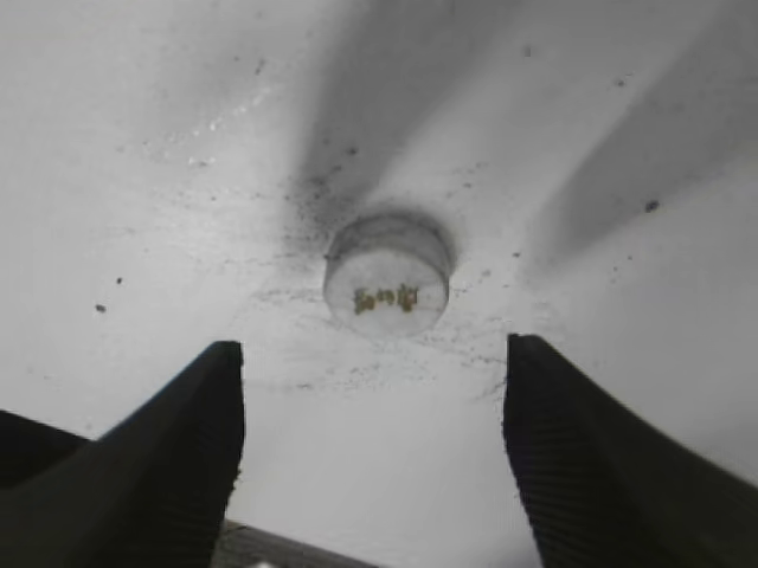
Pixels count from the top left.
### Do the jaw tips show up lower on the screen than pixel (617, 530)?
No.

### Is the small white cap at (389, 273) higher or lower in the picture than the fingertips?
Higher.

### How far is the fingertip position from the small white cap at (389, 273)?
24 mm.

